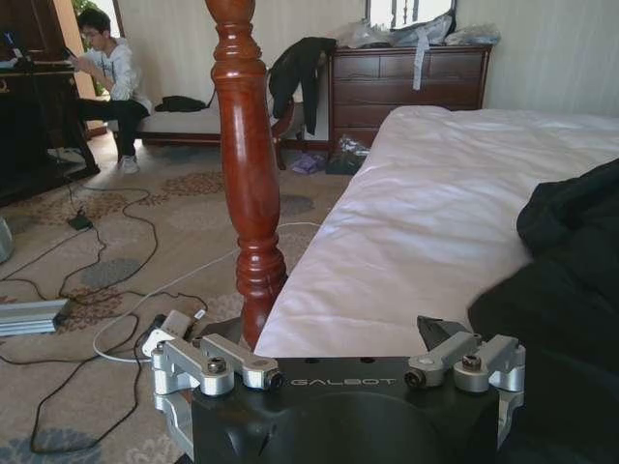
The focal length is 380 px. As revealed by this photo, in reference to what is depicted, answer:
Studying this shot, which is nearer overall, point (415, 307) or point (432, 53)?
point (415, 307)

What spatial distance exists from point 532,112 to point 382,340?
1.473m

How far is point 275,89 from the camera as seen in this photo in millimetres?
2850

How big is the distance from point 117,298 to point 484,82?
107.62 inches

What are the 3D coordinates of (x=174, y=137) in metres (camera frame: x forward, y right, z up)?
(3.266, -1.177, 0.857)

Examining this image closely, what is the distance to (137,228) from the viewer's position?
2097mm

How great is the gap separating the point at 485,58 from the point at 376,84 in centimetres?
77.1

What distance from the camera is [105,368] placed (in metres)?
1.150

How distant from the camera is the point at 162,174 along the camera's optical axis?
3.079 meters

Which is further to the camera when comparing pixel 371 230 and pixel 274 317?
pixel 371 230

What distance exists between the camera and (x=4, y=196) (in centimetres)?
246.4

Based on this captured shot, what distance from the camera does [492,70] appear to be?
310.2 cm

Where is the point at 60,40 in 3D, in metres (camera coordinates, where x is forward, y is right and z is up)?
(3.978, -2.645, 2.081)

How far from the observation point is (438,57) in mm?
2737

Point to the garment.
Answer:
[571, 262]

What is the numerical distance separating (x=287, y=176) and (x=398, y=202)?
7.842ft

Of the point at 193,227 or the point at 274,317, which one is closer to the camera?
the point at 274,317

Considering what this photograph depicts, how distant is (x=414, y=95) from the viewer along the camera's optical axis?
2879 millimetres
